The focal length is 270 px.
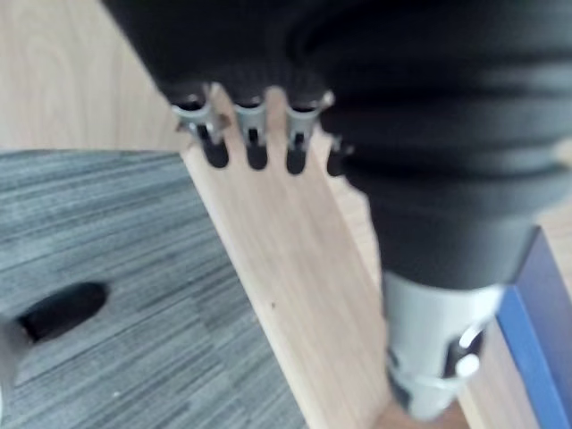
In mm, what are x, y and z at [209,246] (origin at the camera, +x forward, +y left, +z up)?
(633, 196, -59)

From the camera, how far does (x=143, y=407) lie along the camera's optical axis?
1.628 ft

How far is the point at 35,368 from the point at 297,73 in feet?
2.02

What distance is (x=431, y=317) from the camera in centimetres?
5.9

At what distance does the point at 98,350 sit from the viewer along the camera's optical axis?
0.48 m

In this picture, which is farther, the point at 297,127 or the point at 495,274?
the point at 297,127

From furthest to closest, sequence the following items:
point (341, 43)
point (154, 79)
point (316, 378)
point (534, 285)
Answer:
point (316, 378)
point (534, 285)
point (154, 79)
point (341, 43)

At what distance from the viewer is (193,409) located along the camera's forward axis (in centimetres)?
54.0

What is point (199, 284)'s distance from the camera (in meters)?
0.60

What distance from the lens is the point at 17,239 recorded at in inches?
17.84

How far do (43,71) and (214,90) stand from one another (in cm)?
20.6

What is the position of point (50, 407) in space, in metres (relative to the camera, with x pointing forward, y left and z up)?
(0.427, 0.392, -0.302)

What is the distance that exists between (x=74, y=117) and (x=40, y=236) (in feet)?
0.75

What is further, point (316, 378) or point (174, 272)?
point (316, 378)

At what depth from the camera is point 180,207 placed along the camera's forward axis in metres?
0.62

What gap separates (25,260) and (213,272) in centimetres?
32.1

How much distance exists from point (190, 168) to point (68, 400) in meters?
0.48

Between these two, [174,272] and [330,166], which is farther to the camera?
[174,272]

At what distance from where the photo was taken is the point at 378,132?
5.1cm

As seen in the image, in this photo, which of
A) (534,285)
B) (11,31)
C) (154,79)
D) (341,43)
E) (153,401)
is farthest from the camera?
(153,401)

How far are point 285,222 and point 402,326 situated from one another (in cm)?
62.1

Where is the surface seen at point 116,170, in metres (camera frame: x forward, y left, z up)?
(0.561, 0.366, 0.104)

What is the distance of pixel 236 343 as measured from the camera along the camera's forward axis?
2.026 feet
